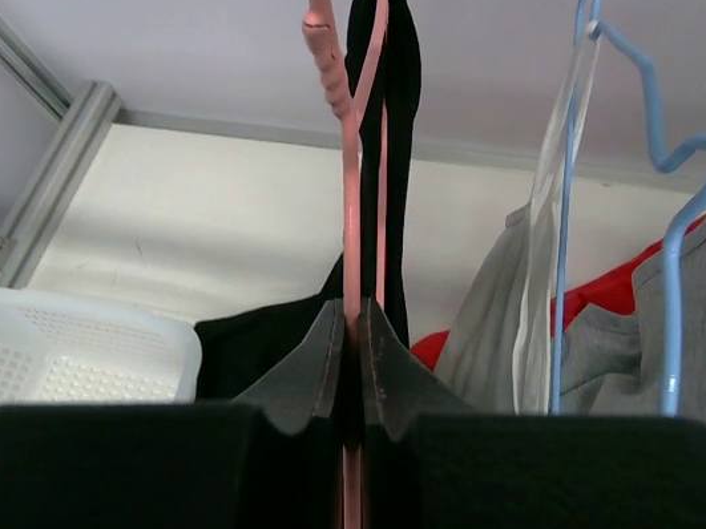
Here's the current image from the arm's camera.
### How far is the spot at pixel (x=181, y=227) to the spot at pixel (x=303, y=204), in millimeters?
about 154 millimeters

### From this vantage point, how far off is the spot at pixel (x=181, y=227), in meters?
about 0.638 meters

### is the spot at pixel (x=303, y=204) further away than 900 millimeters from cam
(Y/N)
N

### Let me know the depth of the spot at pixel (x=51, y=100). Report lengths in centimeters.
about 72.9 centimeters

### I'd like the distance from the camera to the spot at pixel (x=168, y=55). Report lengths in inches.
about 24.3 inches

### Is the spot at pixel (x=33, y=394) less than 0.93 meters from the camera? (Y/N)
Y

